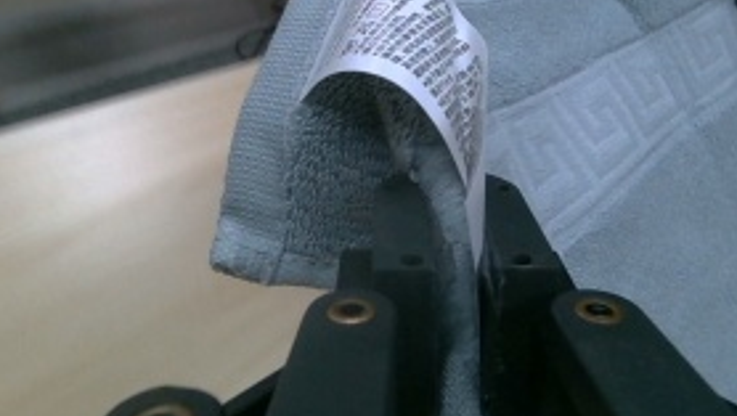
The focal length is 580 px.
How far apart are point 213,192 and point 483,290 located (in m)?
0.29

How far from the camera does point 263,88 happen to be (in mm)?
133

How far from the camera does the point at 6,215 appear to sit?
12.47 inches

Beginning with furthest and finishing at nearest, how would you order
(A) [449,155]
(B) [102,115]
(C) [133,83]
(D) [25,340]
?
(C) [133,83], (B) [102,115], (D) [25,340], (A) [449,155]

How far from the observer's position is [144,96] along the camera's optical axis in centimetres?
42.0

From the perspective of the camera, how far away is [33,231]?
31.2cm

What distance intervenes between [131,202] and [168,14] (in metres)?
1.76

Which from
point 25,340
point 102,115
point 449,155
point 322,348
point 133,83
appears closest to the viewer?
point 322,348

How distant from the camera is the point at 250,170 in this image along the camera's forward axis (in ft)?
0.39

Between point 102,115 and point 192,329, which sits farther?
point 102,115

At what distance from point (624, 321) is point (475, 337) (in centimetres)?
2.6

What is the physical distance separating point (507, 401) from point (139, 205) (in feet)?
0.98

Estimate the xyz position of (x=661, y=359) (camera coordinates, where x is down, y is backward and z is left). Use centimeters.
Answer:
(1.6, -6.2, -3.2)

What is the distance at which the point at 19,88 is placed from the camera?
1.47m

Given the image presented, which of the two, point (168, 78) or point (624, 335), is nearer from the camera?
point (624, 335)

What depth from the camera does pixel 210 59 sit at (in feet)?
5.72

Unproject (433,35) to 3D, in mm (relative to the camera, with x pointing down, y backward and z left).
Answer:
(-30, -99, -11)

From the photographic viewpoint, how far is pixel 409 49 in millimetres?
95

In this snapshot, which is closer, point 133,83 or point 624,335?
point 624,335

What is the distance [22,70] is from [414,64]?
1736 millimetres

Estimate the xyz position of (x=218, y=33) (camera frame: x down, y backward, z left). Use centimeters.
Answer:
(-57.2, -186.8, 48.6)

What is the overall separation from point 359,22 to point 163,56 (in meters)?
1.76

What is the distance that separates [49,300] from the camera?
0.28 metres
